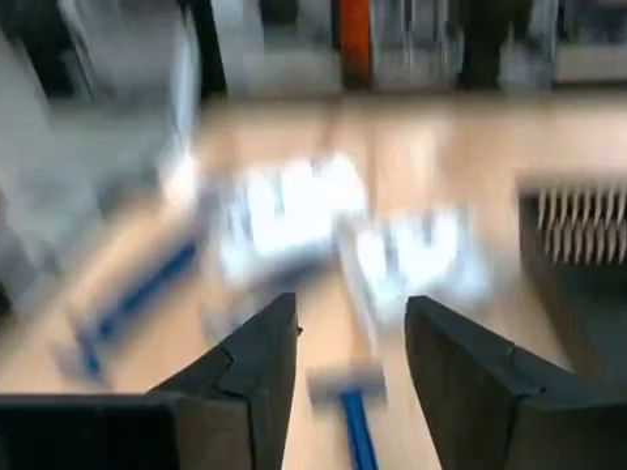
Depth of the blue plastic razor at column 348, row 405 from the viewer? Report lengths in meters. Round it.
~0.21 meters

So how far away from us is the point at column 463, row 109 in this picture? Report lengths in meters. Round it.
~0.54 meters

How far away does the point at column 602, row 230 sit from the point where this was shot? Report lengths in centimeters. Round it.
~28 centimeters

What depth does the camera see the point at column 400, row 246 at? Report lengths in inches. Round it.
~10 inches

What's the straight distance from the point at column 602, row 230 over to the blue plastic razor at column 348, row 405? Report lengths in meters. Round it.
~0.21 meters

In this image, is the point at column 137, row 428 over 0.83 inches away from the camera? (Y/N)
Y

